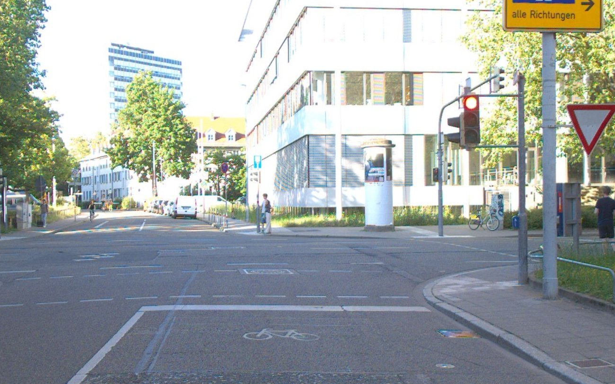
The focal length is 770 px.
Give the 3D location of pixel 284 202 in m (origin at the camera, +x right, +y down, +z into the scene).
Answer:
(-1.77, 0.74, 58.00)

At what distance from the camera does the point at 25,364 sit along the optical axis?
7.49m

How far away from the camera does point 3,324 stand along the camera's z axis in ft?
33.2

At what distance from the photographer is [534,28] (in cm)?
1135

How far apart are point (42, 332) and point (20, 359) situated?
1676 millimetres

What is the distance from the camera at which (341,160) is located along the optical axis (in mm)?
43350

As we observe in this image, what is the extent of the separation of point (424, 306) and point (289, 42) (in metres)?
45.4

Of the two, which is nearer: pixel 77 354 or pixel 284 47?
pixel 77 354

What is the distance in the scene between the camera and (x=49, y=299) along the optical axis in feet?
41.7

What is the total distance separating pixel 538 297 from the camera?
38.1ft

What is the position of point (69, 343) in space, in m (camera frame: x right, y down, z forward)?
(-2.68, 1.63, 8.53)

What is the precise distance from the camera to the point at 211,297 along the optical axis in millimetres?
12237

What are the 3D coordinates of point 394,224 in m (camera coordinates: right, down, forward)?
(4.57, 1.61, 40.41)

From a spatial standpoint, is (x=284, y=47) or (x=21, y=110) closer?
(x=21, y=110)

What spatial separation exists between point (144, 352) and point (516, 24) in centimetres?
701

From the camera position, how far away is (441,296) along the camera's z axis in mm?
12699

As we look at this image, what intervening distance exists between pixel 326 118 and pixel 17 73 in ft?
63.3

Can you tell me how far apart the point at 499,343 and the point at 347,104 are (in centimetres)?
4405

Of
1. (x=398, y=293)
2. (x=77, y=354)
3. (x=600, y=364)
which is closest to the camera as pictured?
(x=600, y=364)

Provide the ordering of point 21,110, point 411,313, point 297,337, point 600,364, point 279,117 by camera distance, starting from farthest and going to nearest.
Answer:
point 279,117
point 21,110
point 411,313
point 297,337
point 600,364

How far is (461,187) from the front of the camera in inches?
1909

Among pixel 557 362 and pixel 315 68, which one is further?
pixel 315 68

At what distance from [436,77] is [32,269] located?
114 ft
